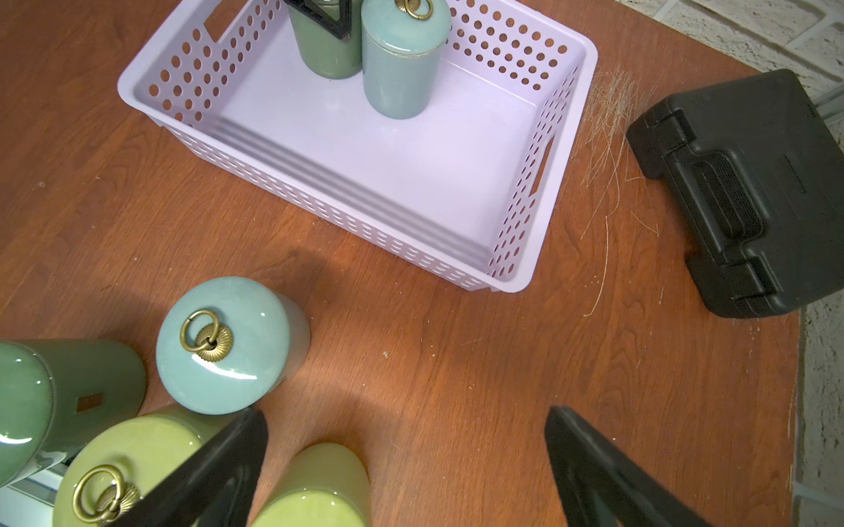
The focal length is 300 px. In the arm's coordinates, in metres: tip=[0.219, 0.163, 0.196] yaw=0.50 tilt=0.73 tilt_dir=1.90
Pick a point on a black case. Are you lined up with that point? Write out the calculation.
Black case: pixel (736, 141)
Spot straight below the gripper: (379, 372)
Gap right in the image ≈ 0.355 m
Gap up in the image ≈ 0.213 m
Image right, in the arm's axes = (cos(yaw), sin(yaw)) = (cos(0.50), sin(0.50)) = (0.878, 0.479)
Image up, in the arm's axes = (-sin(yaw), cos(yaw)) = (-0.479, 0.878)
Move = gap right × image right + gap up × image up = 0.355 × (0.878, 0.479) + 0.213 × (-0.479, 0.878) = (0.210, 0.357) m
Target = tip + move = (0.219, 0.163) + (0.210, 0.357) = (0.429, 0.520) m
Length of the move = √(0.210² + 0.357²) = 0.414 m
Lined up (within 0.02 m)? 0.414 ≥ 0.02, so no
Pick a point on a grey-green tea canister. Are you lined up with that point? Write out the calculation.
Grey-green tea canister: pixel (329, 53)
Spot straight below the gripper: (379, 372)
Gap right in the image ≈ -0.059 m
Gap up in the image ≈ 0.285 m
Image right, in the arm's axes = (cos(yaw), sin(yaw)) = (cos(0.50), sin(0.50)) = (0.878, 0.479)
Image up, in the arm's axes = (-sin(yaw), cos(yaw)) = (-0.479, 0.878)
Move = gap right × image right + gap up × image up = -0.059 × (0.878, 0.479) + 0.285 × (-0.479, 0.878) = (-0.188, 0.222) m
Target = tip + move = (0.219, 0.163) + (-0.188, 0.222) = (0.031, 0.385) m
Length of the move = √((-0.188)² + 0.222²) = 0.291 m
Lined up (within 0.02 m)? 0.291 ≥ 0.02, so no
